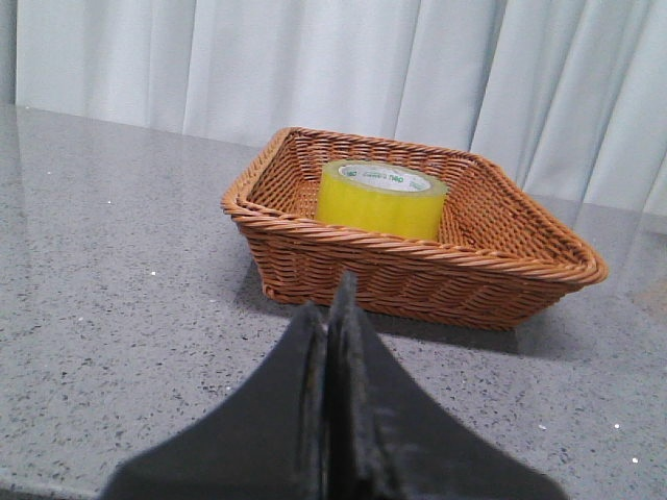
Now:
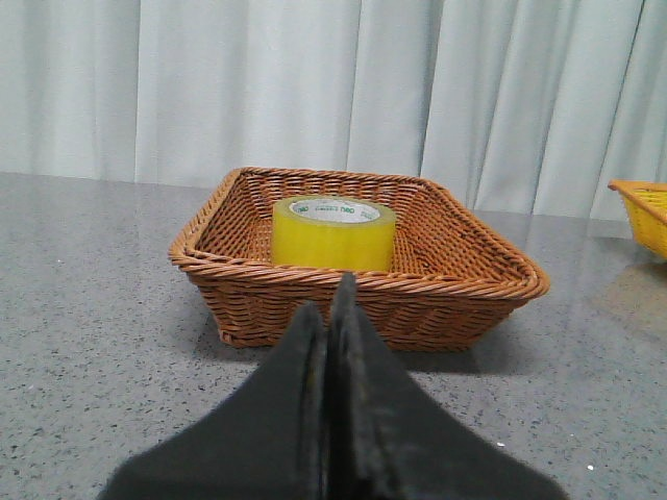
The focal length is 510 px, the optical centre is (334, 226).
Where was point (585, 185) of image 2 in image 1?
[642, 178]
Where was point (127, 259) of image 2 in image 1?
[174, 208]
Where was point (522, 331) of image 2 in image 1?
[569, 318]
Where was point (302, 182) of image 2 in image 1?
[350, 148]
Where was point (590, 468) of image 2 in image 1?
[634, 460]
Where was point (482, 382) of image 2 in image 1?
[524, 364]
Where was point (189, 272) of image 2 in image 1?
[240, 223]
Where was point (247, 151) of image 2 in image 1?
[296, 113]
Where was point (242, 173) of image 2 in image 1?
[291, 133]
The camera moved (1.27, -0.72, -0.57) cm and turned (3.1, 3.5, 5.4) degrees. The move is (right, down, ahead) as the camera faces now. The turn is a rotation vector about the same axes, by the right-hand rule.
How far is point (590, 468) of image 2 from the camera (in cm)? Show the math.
Same point in image 1: (634, 460)
Lens distortion: small
Corrected for the turn = (634, 460) rotated by (-3.1, -3.5, -5.4) degrees = (622, 457)
Parallax in x = 622 − 590 = 32 px
Pixels from centre = 622 − 334 = 288 px
Depth = (focal length × move right − pixels from centre × move ahead) ÷ parallax = (510 × 1.27 − 288 × (-0.57)) ÷ 32 = (647.7 − (-164.16)) ÷ 32 = 811.86 ÷ 32 = 25.4 cm
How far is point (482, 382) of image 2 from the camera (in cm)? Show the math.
Same point in image 1: (524, 364)
Lens distortion: small
Corrected for the turn = (524, 364) rotated by (-3.1, -3.5, -5.4) degrees = (505, 374)
Parallax in x = 505 − 482 = 23 px
Pixels from centre = 505 − 334 = 171 px
Depth = (focal length × move right − pixels from centre × move ahead) ÷ parallax = (510 × 1.27 − 171 × (-0.57)) ÷ 23 = (647.7 − (-97.47)) ÷ 23 = 745.17 ÷ 23 = 32.4 cm
